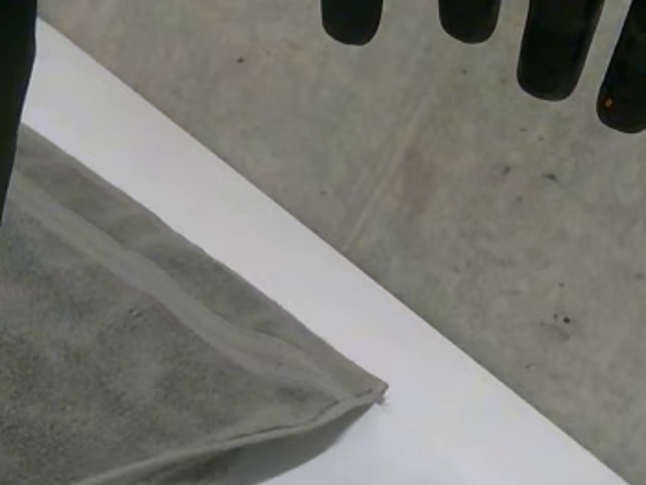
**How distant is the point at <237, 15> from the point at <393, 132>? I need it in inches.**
8.8 inches

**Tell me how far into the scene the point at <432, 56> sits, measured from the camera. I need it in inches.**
25.8 inches

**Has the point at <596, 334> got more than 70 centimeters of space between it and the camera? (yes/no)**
no

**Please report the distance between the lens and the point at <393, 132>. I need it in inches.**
26.8 inches

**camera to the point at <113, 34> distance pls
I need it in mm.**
882 millimeters

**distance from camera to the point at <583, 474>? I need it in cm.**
55.1 centimeters

